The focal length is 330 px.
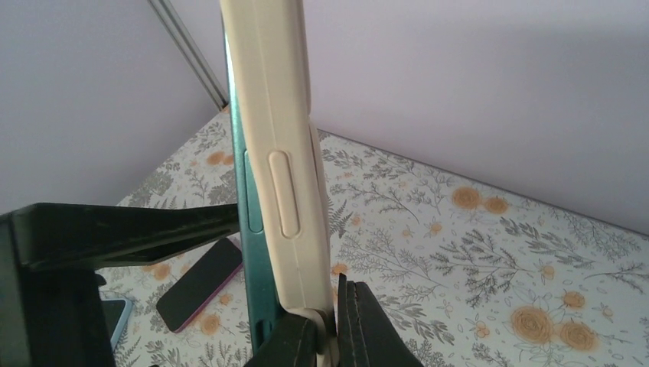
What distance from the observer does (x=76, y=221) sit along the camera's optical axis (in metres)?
0.107

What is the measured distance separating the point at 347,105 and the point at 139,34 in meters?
0.466

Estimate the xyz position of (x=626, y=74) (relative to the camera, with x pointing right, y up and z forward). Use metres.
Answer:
(0.252, 0.094, 0.273)

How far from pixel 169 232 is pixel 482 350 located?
366 mm

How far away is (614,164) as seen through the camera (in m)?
0.341

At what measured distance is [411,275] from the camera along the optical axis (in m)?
0.427

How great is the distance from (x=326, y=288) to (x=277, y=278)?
0.035ft

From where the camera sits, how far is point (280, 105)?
0.056 meters

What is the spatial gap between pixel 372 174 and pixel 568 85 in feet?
0.973

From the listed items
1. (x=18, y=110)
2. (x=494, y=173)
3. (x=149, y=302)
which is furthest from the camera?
(x=18, y=110)

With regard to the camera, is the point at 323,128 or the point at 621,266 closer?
the point at 621,266

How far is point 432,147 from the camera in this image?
19.50 inches

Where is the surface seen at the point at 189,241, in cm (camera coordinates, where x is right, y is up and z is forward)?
(-6.1, -2.4, 14.6)

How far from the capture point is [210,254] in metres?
0.530

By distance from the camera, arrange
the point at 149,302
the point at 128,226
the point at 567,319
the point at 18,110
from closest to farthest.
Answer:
the point at 128,226, the point at 567,319, the point at 149,302, the point at 18,110

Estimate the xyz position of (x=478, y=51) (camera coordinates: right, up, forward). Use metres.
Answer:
(0.157, 0.139, 0.336)

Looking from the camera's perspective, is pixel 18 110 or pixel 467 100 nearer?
pixel 467 100

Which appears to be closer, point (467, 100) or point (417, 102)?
point (467, 100)

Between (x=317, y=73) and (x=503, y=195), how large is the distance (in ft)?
1.102

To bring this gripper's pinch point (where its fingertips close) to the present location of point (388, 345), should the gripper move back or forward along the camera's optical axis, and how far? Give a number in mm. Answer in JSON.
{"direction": "back", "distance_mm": 35}

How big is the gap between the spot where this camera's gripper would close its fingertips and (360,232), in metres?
0.398

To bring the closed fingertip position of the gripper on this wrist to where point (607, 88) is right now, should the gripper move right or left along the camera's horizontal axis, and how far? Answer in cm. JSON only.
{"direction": "right", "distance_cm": 24.9}

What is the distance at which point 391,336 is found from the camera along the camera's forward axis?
6.3cm

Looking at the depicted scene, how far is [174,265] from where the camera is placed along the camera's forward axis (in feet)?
1.791

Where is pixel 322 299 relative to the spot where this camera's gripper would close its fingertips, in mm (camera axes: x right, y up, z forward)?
(-3, 9, -24)

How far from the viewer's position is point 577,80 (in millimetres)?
300

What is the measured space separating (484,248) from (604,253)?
0.419 ft
